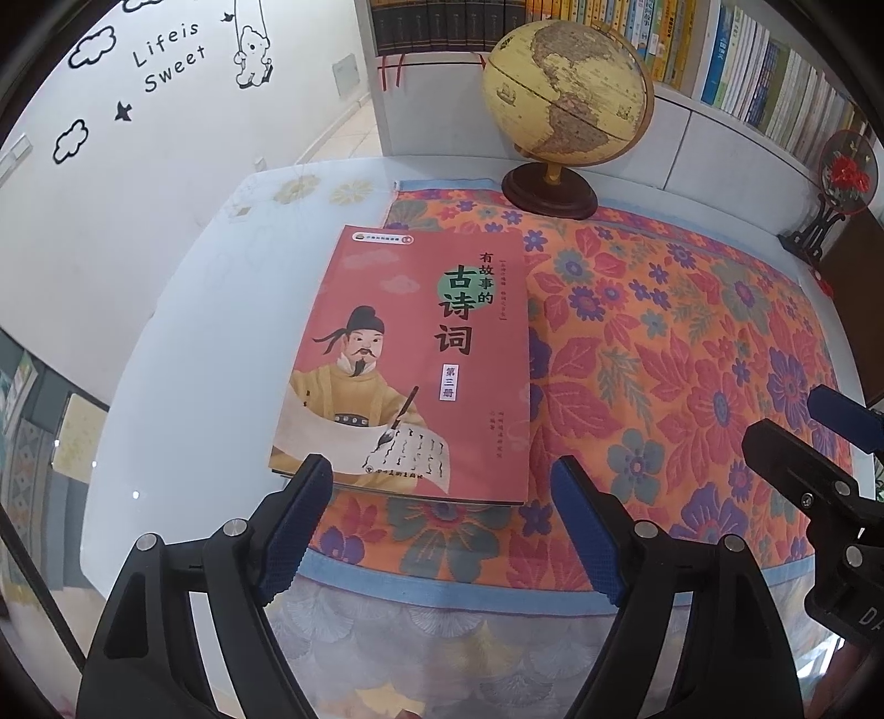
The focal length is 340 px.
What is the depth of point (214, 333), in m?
0.35
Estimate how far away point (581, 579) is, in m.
0.21
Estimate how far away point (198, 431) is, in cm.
28.8
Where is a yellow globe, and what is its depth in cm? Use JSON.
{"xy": [569, 90], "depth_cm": 22.0}
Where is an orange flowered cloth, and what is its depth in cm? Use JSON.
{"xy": [667, 338], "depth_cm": 29.6}
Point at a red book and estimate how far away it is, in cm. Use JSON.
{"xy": [406, 385], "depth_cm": 22.6}
